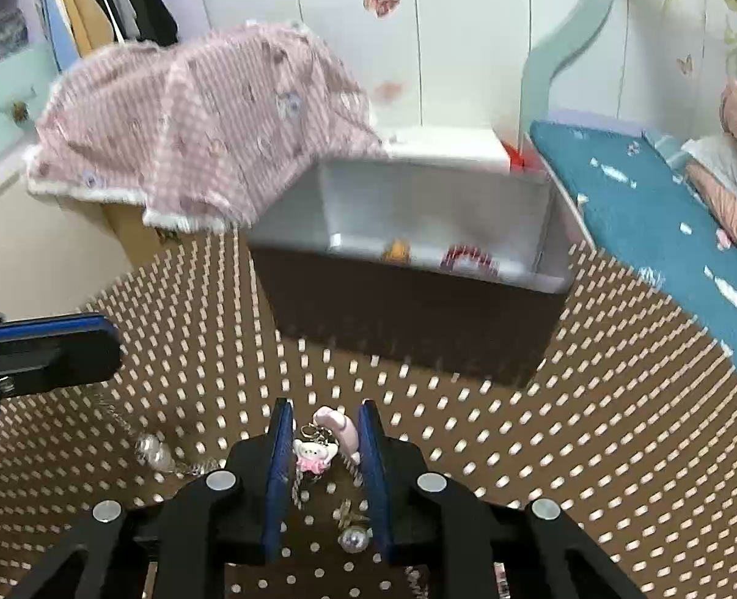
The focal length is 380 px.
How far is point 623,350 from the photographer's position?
0.609ft

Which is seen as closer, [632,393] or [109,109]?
[632,393]

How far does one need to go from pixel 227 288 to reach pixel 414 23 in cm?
126.5

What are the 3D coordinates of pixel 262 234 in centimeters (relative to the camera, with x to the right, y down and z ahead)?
(-5.1, -3.2, 17.8)

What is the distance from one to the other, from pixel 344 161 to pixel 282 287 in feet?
0.306

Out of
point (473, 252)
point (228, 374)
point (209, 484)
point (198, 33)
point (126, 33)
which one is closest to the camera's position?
point (209, 484)

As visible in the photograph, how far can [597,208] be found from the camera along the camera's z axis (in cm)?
79.9

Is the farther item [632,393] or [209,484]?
[632,393]

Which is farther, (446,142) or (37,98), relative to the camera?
(446,142)

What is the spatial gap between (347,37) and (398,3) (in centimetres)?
22.4

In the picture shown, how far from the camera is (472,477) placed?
146mm

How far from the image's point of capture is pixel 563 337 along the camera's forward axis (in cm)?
19.7

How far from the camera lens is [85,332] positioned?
0.287 feet

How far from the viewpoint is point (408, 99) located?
4.114 feet

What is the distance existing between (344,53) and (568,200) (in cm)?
89.3

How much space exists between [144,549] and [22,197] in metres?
0.944

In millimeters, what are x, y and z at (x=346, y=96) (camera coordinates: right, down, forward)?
(-51, -622, 1040)

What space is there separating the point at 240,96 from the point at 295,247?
76.0 centimetres

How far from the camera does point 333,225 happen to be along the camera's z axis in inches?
10.11

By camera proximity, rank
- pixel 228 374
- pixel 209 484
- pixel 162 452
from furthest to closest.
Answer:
pixel 228 374 > pixel 162 452 > pixel 209 484

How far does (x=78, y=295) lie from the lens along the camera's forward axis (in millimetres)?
777

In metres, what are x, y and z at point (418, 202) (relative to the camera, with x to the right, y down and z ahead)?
(0.032, -0.060, 0.227)

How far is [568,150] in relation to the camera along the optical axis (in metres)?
1.029
